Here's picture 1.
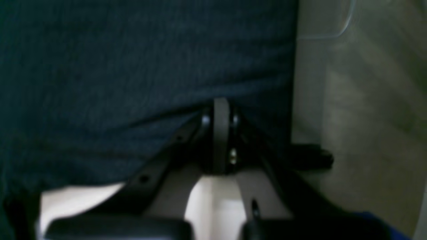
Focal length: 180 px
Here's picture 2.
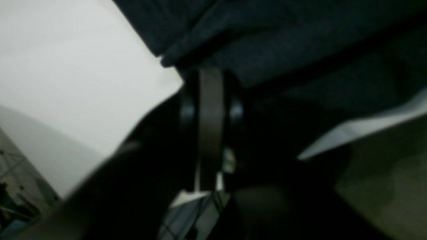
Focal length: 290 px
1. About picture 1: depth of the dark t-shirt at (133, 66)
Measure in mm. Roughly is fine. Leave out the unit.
121
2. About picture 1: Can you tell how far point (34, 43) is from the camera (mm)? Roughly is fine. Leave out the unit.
117
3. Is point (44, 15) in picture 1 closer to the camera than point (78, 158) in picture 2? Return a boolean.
true
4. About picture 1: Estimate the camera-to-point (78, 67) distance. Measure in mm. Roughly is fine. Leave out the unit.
119
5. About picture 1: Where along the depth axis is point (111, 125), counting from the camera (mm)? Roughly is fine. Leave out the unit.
121
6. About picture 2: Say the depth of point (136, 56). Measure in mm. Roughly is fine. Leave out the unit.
172
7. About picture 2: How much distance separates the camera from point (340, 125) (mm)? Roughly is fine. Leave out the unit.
140
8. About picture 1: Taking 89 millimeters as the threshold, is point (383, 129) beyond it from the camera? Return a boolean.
true
